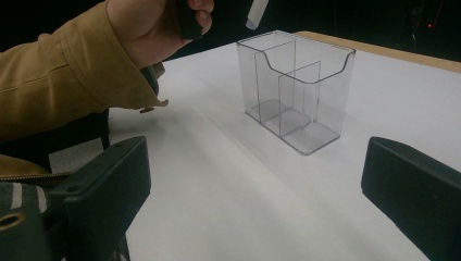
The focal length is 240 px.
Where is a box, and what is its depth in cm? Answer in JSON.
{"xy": [277, 51], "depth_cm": 28.0}
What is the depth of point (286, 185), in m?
0.230
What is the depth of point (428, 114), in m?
0.294
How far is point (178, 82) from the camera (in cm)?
47.5
